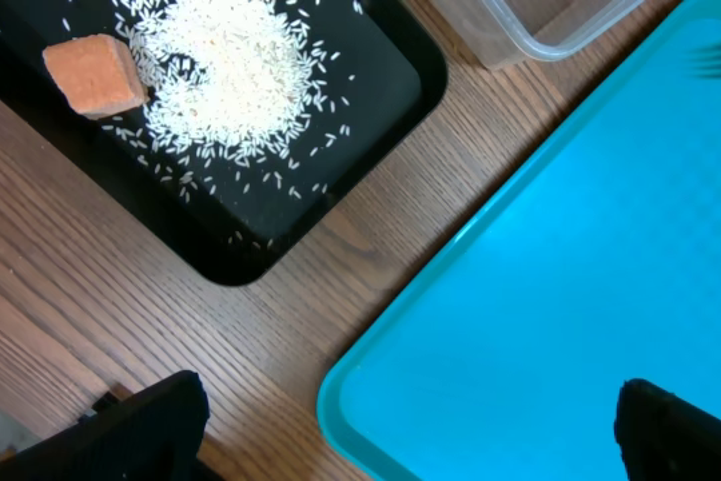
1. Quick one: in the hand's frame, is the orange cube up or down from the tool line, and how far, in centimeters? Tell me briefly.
Just 5.0cm up.
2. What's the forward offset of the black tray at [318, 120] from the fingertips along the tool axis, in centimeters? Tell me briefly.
It's 20.8cm.
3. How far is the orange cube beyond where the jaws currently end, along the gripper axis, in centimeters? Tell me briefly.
Approx. 17.9cm.
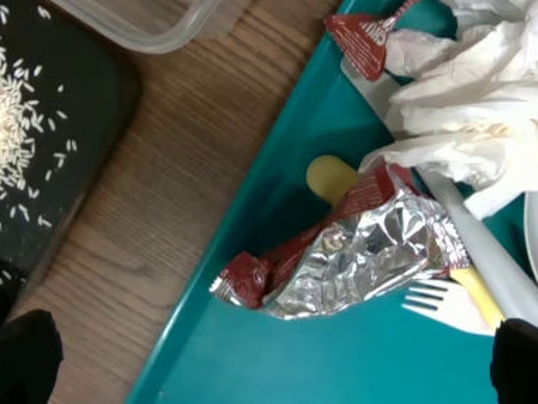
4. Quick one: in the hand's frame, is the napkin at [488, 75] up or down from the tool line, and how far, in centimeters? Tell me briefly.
Just 2.6cm up.
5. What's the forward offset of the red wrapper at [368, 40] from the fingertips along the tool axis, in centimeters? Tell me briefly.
It's 14.0cm.
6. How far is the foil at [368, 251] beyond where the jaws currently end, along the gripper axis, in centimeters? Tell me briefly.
Approx. 8.8cm.
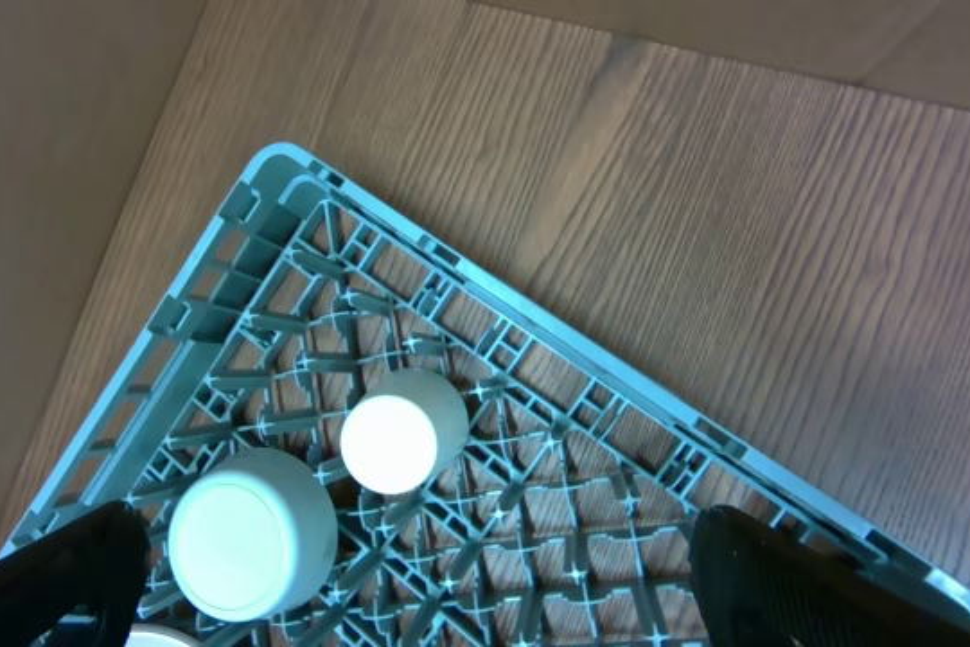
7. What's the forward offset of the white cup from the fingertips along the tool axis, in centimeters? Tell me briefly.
It's 20.1cm.
